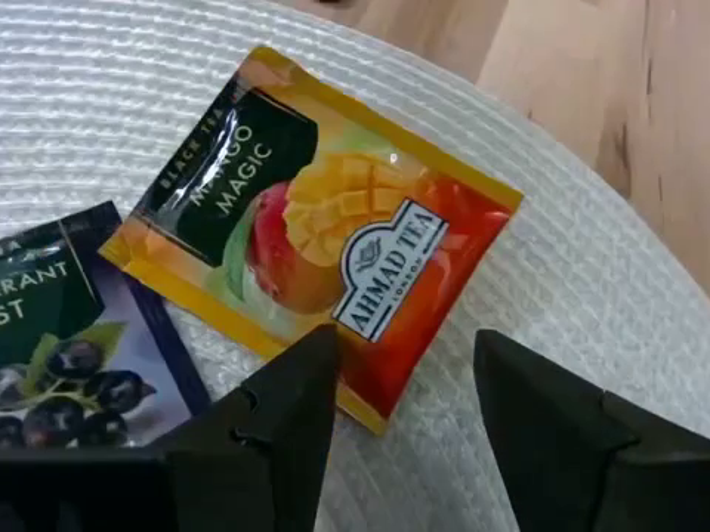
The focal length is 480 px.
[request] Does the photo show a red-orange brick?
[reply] No
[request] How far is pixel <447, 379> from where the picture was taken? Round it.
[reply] Its depth is about 4in.
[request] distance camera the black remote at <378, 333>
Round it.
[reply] I don't see the black remote anywhere in the frame.
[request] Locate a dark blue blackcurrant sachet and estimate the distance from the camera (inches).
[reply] <19, 348>, 4in
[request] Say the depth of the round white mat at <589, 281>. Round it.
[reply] Maybe 5in.
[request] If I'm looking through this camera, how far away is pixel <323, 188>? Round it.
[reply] It's about 4in away.
